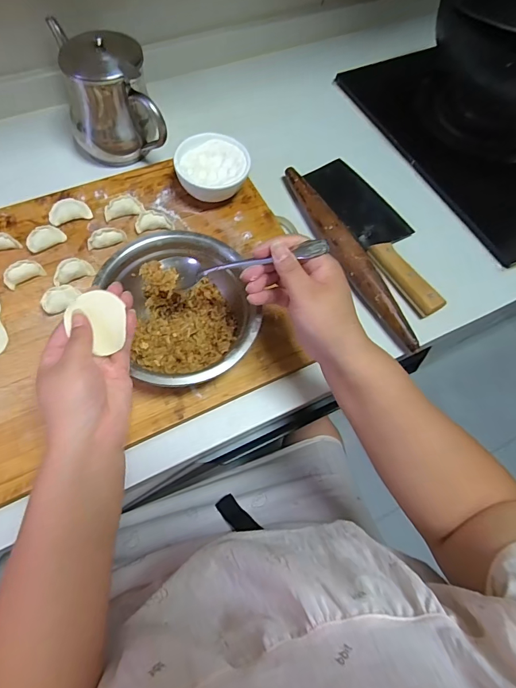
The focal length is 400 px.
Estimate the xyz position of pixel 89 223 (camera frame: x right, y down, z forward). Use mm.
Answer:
(-220, -158, 487)

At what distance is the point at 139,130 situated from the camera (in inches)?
20.81

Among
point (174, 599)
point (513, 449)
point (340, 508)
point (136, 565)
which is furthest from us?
point (513, 449)

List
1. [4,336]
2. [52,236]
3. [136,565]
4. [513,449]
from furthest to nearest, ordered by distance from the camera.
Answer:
[513,449]
[136,565]
[52,236]
[4,336]

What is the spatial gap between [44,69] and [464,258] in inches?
26.84

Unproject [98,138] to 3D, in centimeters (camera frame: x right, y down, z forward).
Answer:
(-22.9, -29.4, 52.7)

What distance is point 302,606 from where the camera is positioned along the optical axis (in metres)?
0.286

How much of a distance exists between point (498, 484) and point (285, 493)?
37.7 cm

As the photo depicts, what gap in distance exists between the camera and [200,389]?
0.433 metres

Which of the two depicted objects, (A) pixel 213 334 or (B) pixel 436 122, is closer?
(A) pixel 213 334

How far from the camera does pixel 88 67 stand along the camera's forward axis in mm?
450

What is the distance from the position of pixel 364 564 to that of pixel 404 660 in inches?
3.39

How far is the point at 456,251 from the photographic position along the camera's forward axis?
23.96 inches

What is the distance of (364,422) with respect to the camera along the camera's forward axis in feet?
1.243

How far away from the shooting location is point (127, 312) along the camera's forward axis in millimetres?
332

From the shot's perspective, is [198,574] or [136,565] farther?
[136,565]

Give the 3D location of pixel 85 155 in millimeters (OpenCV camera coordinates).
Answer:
(-260, -285, 555)

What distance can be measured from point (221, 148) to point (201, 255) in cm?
18.1

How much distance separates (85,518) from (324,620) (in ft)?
0.563

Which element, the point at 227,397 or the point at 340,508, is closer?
the point at 227,397

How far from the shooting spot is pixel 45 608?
265 mm

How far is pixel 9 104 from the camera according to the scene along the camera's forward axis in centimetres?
54.9

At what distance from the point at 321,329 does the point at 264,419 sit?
0.163 meters
